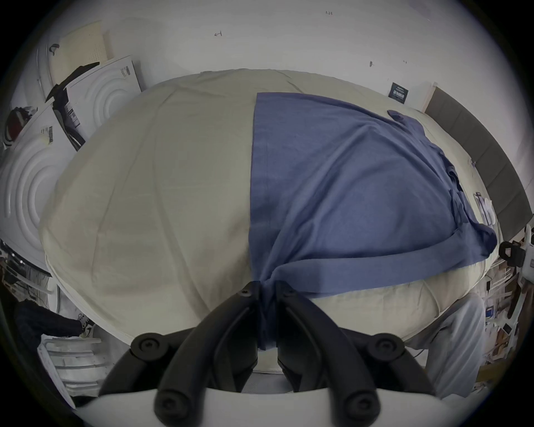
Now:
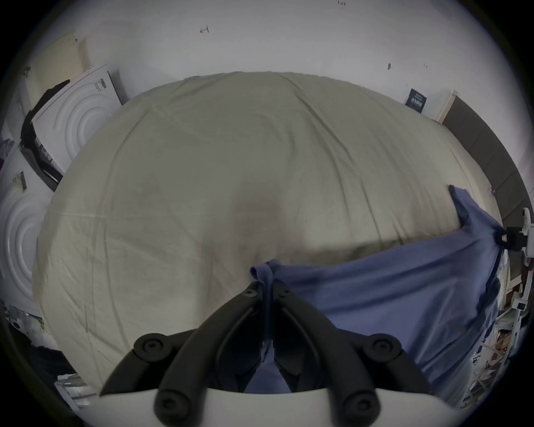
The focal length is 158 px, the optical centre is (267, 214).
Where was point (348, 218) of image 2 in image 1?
[315, 121]
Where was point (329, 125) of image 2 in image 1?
[308, 93]
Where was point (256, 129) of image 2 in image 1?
[261, 92]
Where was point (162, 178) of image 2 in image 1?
[203, 109]
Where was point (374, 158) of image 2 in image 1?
[338, 107]
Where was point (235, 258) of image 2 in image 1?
[250, 129]
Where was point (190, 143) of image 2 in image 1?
[219, 97]
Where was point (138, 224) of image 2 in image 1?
[186, 125]
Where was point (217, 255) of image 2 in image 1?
[239, 128]
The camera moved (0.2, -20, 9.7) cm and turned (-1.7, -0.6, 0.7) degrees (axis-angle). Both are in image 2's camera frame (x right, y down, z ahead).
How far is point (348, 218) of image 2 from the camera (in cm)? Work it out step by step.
Match in image 1: (315, 121)
Lens distortion: too large to triangulate
Estimated depth ≈ 17.0 cm
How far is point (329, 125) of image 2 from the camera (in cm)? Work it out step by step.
Match in image 1: (308, 93)
Lens distortion: too large to triangulate
Estimated depth ≈ 26.0 cm
